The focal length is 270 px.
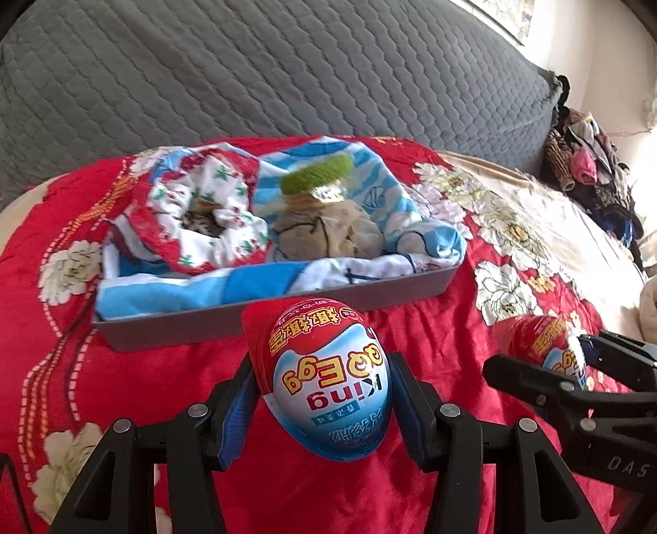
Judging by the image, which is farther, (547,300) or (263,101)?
(263,101)

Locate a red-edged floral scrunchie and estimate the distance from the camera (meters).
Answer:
(208, 222), 0.208 meters

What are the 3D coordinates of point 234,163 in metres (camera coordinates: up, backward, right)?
(0.084, -0.200, -0.075)

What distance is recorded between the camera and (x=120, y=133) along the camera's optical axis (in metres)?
0.404

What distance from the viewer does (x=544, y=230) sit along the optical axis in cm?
47.5

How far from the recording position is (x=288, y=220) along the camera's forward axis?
0.829 feet

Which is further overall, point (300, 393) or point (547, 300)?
point (547, 300)

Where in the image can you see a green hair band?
(318, 175)

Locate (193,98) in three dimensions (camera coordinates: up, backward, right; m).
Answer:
(0.359, -0.444, -0.280)

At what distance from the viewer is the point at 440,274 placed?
220 millimetres

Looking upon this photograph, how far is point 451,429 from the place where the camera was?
64 millimetres

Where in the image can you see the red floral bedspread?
(420,492)

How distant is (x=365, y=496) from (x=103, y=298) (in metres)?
0.210

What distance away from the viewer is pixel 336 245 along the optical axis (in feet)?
0.711

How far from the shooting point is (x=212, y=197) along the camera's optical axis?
20.0 cm

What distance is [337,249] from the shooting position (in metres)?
0.215

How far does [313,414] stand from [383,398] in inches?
1.02

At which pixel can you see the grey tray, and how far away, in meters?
[198,327], 0.172 meters

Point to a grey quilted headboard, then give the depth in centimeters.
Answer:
[243, 71], 45.4 centimeters

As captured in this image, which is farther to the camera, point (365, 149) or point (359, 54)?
point (359, 54)

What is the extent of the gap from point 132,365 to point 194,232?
11.6 centimetres
